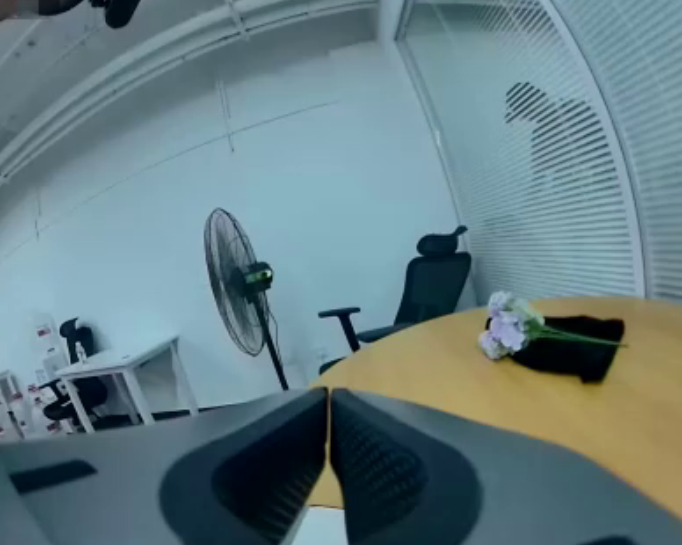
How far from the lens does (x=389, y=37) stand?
1.48m

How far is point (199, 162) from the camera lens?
1.74 metres

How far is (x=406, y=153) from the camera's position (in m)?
1.72

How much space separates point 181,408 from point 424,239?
2289 mm

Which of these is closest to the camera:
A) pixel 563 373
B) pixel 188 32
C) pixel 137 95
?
pixel 563 373

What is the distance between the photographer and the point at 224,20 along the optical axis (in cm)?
119.3

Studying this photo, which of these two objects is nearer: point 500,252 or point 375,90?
point 500,252

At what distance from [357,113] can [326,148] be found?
1.194 feet

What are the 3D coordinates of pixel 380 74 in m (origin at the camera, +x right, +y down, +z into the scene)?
(0.315, -1.514, 1.699)

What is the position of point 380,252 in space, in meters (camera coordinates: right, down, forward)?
(0.271, -0.137, 1.780)

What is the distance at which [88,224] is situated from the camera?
175.9 centimetres

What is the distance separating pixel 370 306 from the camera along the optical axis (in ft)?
5.93

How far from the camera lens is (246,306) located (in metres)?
1.36

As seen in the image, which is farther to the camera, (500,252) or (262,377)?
(262,377)

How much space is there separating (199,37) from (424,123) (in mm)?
1669

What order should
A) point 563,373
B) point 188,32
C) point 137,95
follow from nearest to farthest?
point 563,373 < point 188,32 < point 137,95

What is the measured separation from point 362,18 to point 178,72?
1.66 m

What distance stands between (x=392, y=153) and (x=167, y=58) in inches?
69.45

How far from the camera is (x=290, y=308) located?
1.83 metres

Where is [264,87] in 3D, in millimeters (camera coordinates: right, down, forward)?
(-588, -1431, 1707)

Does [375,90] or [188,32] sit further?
[375,90]

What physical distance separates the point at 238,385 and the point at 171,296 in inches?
34.09

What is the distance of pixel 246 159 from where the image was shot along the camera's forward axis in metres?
1.75
